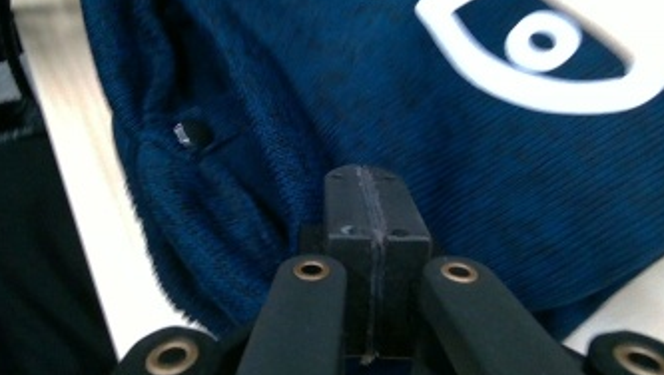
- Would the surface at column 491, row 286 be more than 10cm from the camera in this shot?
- no
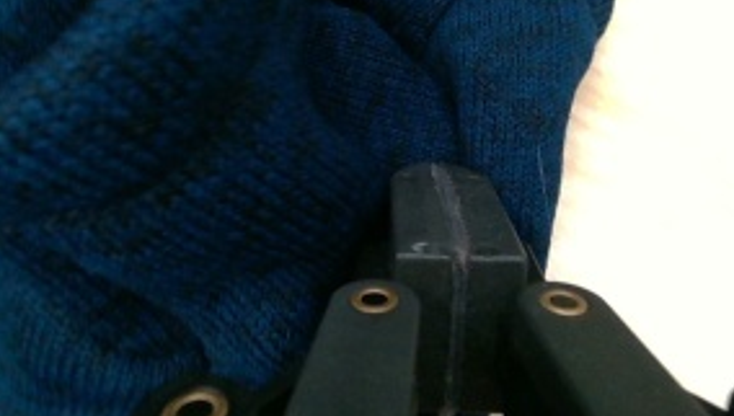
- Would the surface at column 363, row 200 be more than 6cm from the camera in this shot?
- yes
